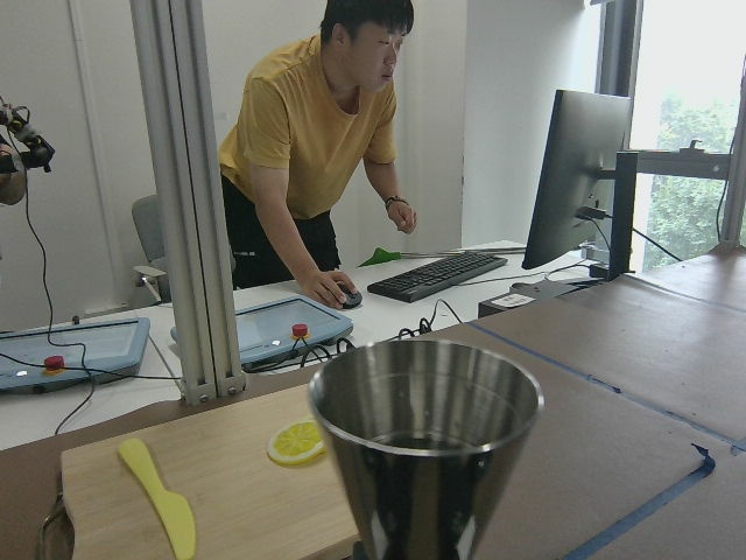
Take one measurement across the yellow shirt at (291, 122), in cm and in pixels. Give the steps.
Actual size ≈ 39.1 cm
Edges: (244, 90), (356, 165)
Size in pixels = √((356 - 244)² + (165 - 90)²) = 135 px
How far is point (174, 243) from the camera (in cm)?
55.2
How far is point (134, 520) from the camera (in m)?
0.415
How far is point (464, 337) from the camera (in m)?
0.791
